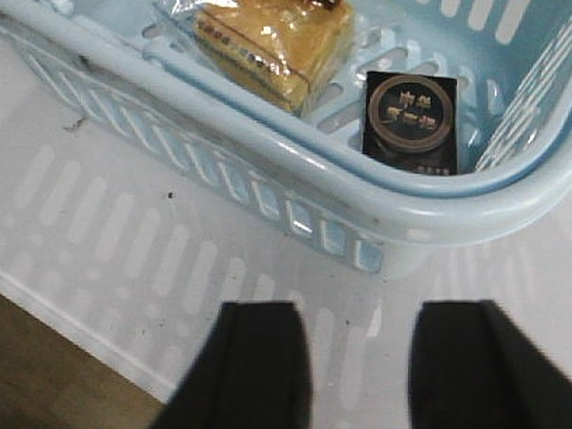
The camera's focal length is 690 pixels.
Question: camera to point <492, 290> distance pls
Round it. Use a full sentence.
Answer: Point <492, 290> has a depth from the camera of 39 centimeters.

Question: how far away is the tissue located at <412, 119> from the camera in this shot
Round it. Use a full sentence.
Answer: The image puts the tissue located at <412, 119> at a depth of 39 centimeters.

Question: How long would a straight line from the tissue located at <412, 119> to the bread located at <268, 23> be? Round it. Use a full sentence.
Answer: The real-world distance between the tissue located at <412, 119> and the bread located at <268, 23> is approximately 10 centimeters.

Question: The bread located at <268, 23> is it farther from camera than point <98, 69>? Write 1 for yes and 0 for no.
Answer: 1

